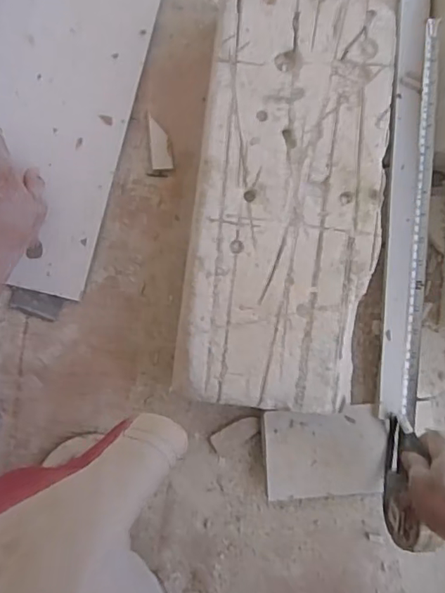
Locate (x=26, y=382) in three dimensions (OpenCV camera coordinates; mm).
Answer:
(-225, 98, 593)

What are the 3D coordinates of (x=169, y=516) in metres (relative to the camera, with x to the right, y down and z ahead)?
(-0.062, 0.252, 0.615)

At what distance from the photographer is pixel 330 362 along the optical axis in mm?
544

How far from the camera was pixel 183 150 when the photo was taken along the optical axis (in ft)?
2.10

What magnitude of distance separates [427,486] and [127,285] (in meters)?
0.38

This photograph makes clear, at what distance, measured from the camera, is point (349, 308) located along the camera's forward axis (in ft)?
1.81

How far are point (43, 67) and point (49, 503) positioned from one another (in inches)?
21.64

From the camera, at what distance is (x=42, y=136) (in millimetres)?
601

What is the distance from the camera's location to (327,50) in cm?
56.5

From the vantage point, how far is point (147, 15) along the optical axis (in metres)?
0.62

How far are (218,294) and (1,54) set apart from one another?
0.39 metres

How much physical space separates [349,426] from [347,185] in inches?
11.14

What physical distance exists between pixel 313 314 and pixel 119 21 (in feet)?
1.39

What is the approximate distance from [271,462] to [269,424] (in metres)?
0.04

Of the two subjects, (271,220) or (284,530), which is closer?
(271,220)

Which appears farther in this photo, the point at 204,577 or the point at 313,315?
the point at 204,577

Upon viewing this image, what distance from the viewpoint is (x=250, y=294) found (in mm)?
541

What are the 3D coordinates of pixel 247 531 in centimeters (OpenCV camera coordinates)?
(2.8, 27.2, 62.7)

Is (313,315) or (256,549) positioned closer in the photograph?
(313,315)

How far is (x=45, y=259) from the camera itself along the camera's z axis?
59.5 cm

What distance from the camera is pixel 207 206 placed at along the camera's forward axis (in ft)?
1.77
